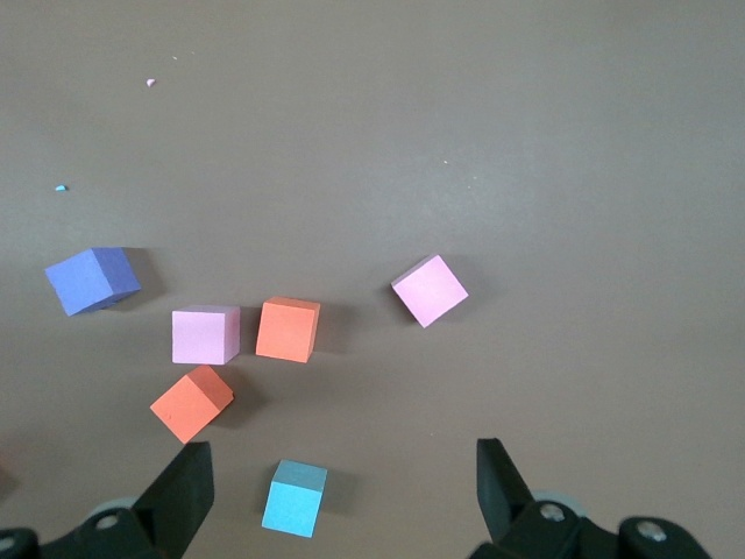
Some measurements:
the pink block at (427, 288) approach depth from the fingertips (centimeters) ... 35
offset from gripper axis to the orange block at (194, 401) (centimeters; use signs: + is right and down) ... [-19, +12]
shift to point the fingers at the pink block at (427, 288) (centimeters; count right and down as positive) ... [+7, -1]
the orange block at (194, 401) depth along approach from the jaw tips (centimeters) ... 34
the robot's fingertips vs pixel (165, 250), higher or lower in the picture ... lower
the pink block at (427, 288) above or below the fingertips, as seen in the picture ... above
